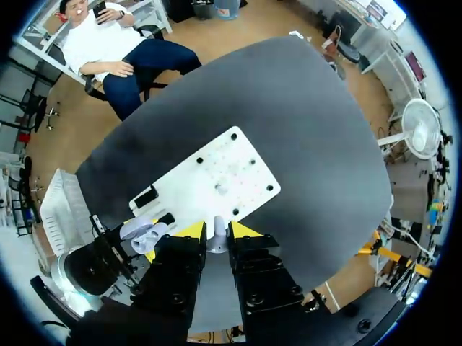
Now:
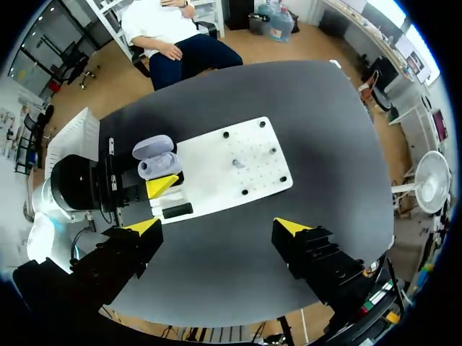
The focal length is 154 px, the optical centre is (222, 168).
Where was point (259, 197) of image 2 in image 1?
[251, 212]
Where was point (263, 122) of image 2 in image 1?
[234, 135]
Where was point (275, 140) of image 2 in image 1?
[252, 149]
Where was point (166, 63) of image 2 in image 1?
[119, 83]
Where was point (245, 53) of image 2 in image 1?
[197, 43]
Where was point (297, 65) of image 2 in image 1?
[256, 50]
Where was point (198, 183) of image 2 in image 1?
[188, 218]
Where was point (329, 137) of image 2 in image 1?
[308, 125]
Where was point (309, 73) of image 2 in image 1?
[271, 56]
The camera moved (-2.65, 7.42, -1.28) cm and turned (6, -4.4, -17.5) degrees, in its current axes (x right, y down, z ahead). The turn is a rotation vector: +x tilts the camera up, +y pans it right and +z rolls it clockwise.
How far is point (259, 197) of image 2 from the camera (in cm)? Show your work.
In image 1: (251, 212)
Lens distortion: small
With the camera's turn undone = (251, 212) rotated by (-6, 4.4, 17.5) degrees = (247, 240)
Disparity in y = 240 − 197 = 43 px
Pixels from centre = 240 − 168 = 72 px
Depth = (focal length × move down − pixels from centre × move ahead) / disparity = (154 × 7.42 − 72 × (-1.28)) / 43 = (1142.68 − (-92.16)) / 43 = 1234.84 / 43 = 28.7 cm
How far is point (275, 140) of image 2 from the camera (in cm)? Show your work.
In image 1: (252, 149)
Lens distortion: small
With the camera's turn undone = (252, 149) rotated by (-6, 4.4, 17.5) degrees = (266, 177)
Disparity in y = 177 − 140 = 37 px
Pixels from centre = 177 − 168 = 9 px
Depth = (focal length × move down − pixels from centre × move ahead) / disparity = (154 × 7.42 − 9 × (-1.28)) / 37 = (1142.68 − (-11.52)) / 37 = 1154.2 / 37 = 31.2 cm
